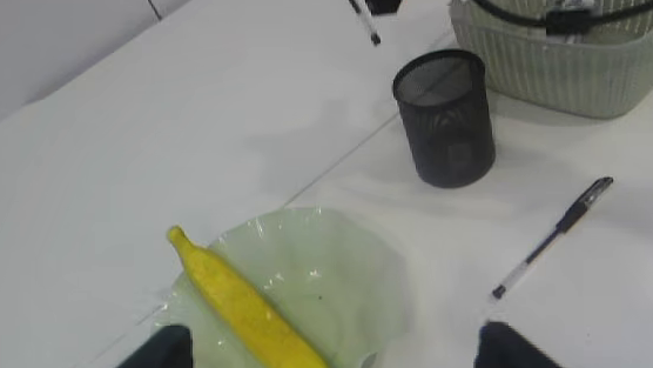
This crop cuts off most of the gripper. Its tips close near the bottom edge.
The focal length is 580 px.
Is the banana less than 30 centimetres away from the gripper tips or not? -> no
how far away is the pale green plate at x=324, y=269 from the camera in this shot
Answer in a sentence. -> The pale green plate has a depth from the camera of 54.1 centimetres.
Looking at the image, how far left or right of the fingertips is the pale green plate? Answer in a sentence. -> Measured sideways from the fingers, the position of the pale green plate is 0.2 centimetres left.
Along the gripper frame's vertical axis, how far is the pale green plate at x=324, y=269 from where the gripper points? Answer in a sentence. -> The gripper's vertical error to the pale green plate at x=324, y=269, expressed in its own frame, is 17.1 centimetres down.
